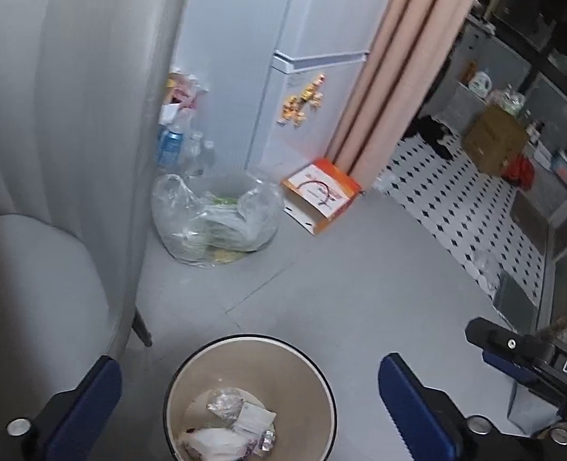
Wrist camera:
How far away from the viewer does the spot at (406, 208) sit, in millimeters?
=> 1466 millimeters
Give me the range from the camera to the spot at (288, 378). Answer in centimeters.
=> 50.4 centimeters
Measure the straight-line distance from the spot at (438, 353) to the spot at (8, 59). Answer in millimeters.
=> 1357 millimeters
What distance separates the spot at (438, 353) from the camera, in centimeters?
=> 103.2 centimeters
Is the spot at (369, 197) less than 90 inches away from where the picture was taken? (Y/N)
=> Y
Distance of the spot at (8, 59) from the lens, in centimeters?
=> 28.5 centimeters
